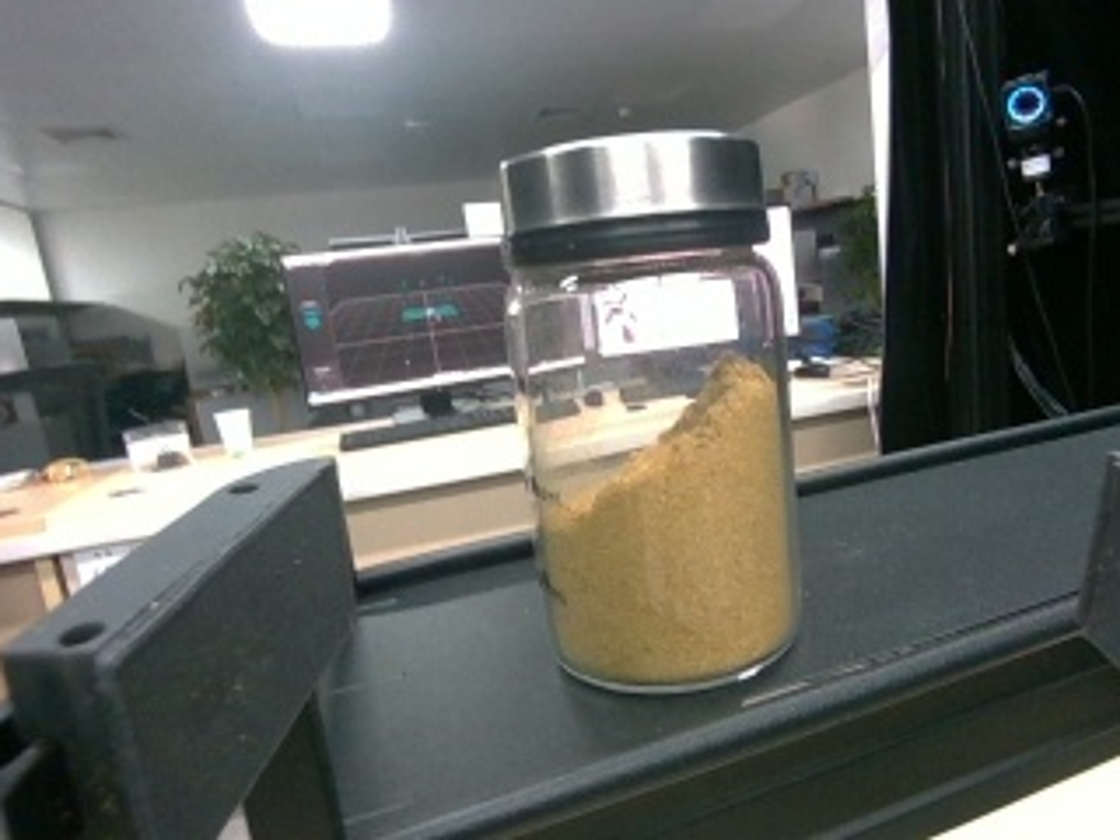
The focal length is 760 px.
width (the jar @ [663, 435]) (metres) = 0.058
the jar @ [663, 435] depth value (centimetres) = 15.0
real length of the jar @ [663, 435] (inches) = 4.4
